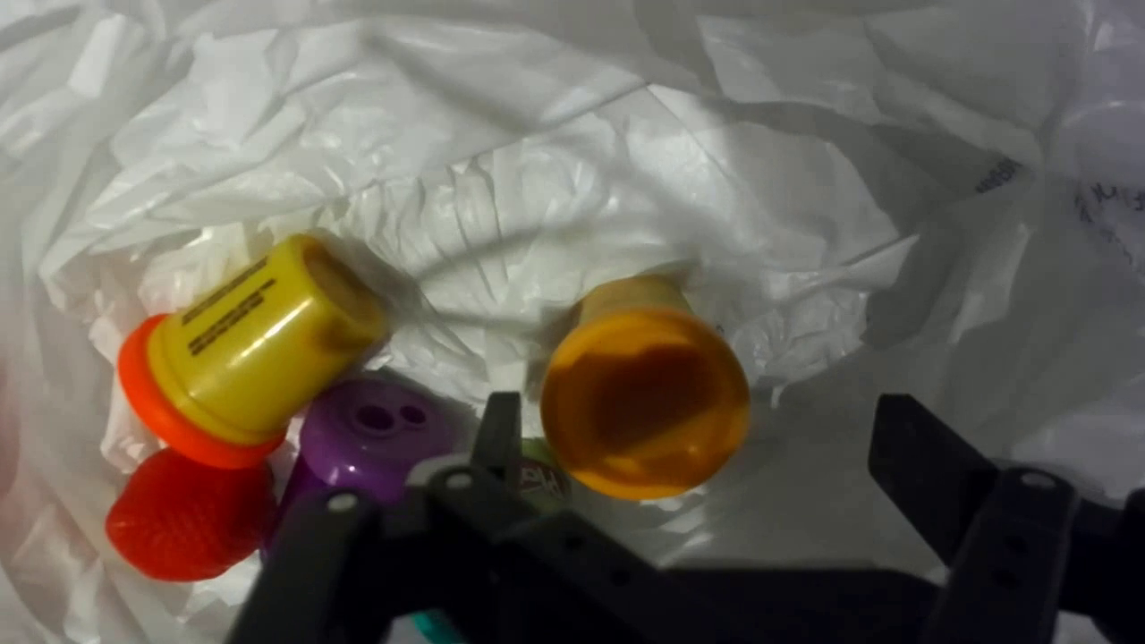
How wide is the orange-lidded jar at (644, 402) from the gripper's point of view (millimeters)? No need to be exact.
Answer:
Roughly 51mm.
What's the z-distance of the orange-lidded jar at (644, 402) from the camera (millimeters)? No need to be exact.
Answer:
Roughly 161mm.
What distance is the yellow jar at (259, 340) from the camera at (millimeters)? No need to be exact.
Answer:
Roughly 171mm.
